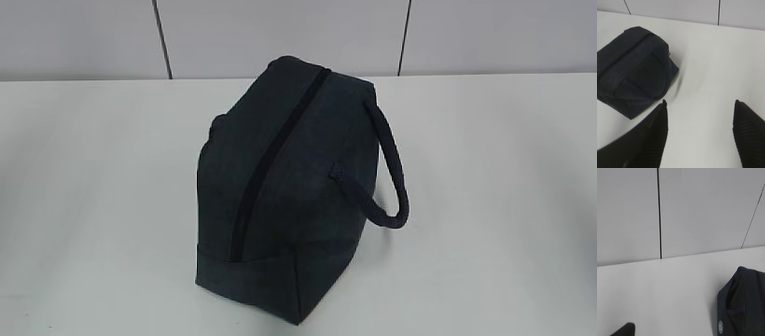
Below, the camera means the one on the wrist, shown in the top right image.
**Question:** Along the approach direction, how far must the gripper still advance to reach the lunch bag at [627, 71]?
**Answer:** 28.7cm

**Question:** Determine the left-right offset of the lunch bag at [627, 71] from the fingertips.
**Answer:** left by 16.7cm

